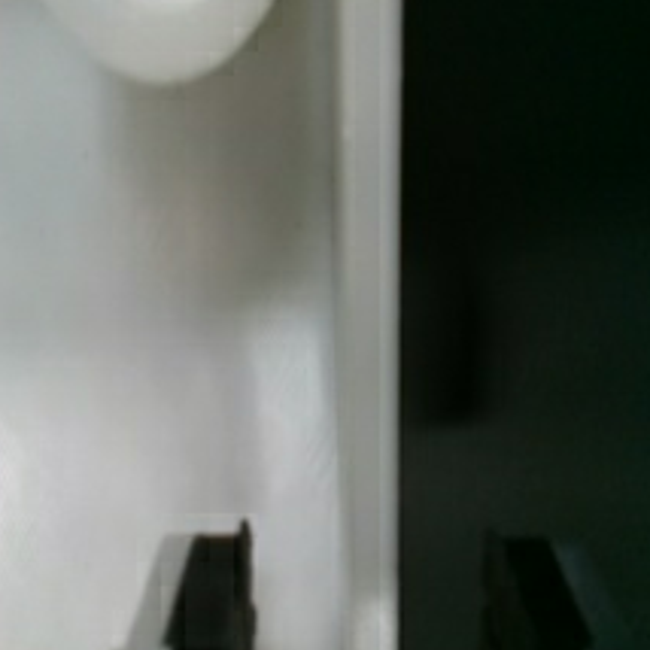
### Measure how far the surface at <129, 366> and the surface at <116, 287> are from each other. Use mm.
9 millimetres

### I need to know if the surface at <475, 244> is closer than 200 millimetres to the camera. Answer yes or no.
Yes

### Could you tell me how far apart the surface at <423, 460> and the surface at <262, 584> really are? Use mm.
37 millimetres

### Determine the distance from the surface at <608, 101> to the surface at <599, 253>. Use mm.
16 millimetres

### What distance separates the surface at <599, 253> from the camera? Use mm.
93 millimetres

